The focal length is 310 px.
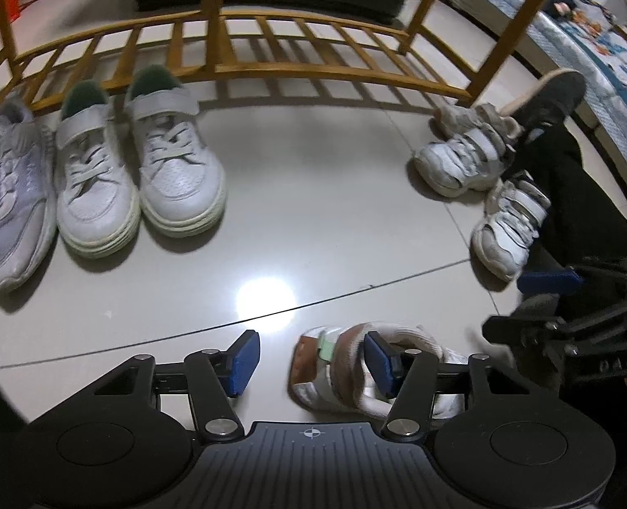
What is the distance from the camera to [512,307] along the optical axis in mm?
294

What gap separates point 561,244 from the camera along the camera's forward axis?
0.927 ft

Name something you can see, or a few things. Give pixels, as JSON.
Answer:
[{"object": "small white mesh shoe", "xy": [339, 364]}]

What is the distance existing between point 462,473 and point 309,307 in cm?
20.1

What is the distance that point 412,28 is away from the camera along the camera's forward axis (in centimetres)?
47.7

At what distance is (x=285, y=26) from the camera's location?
0.48m

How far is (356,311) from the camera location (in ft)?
0.81

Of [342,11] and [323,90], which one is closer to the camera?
[323,90]

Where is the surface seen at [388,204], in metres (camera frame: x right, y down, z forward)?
(0.078, -0.052, 0.311)

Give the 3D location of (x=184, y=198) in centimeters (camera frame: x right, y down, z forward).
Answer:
(-9.7, -4.2, 21.5)

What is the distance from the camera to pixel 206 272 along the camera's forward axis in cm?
23.1

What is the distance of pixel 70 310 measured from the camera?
0.18 m

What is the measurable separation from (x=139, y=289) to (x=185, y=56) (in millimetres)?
365

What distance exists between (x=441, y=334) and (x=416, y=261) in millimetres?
74

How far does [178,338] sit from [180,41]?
374 mm

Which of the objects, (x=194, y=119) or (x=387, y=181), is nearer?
(x=194, y=119)

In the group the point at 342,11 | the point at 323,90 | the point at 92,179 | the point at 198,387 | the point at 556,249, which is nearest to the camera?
the point at 198,387

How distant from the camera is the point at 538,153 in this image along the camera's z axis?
0.35 m
